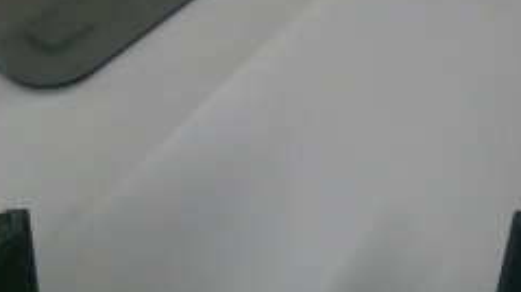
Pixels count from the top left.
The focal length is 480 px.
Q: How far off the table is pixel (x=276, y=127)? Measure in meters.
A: 0.000 meters
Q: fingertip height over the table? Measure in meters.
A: 0.032 meters
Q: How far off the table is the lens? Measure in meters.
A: 0.132 meters
